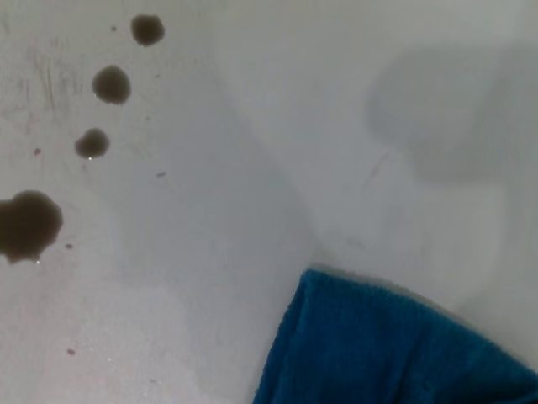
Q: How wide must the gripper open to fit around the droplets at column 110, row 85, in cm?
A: 1.5 cm
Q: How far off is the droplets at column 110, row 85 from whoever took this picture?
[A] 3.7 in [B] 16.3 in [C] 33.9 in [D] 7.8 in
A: D
